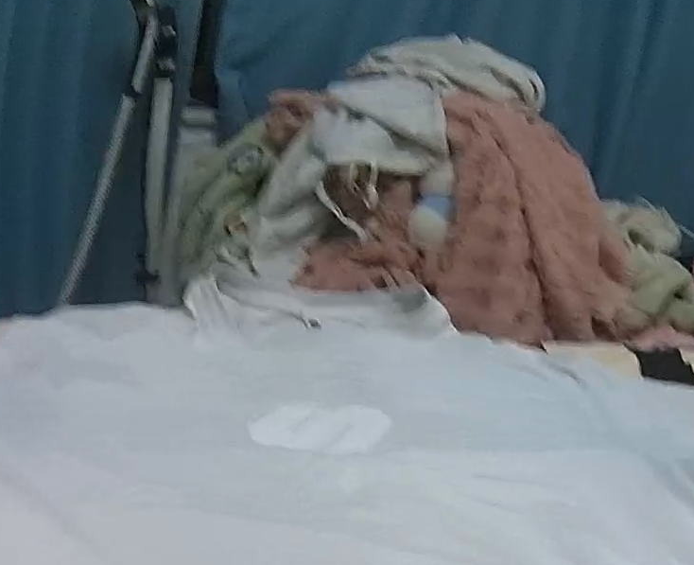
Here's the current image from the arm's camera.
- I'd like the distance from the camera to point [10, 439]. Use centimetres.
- Point [10, 439] has a depth from the camera of 45.8 cm.
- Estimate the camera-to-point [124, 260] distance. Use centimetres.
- Point [124, 260] has a depth from the camera of 151.5 cm.
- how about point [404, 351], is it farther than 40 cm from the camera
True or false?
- true
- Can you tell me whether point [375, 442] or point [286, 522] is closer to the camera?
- Depth-wise, of point [375, 442] and point [286, 522], the nearer is point [286, 522].
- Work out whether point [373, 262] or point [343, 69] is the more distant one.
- Of point [373, 262] and point [343, 69], the one with the larger depth is point [343, 69].
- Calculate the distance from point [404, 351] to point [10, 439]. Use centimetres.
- Straight-line distance, point [404, 351] to point [10, 439]: 36.8 cm.
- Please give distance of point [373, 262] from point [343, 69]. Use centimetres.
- As the crow flies, point [373, 262] to point [343, 69] is 60.3 cm.
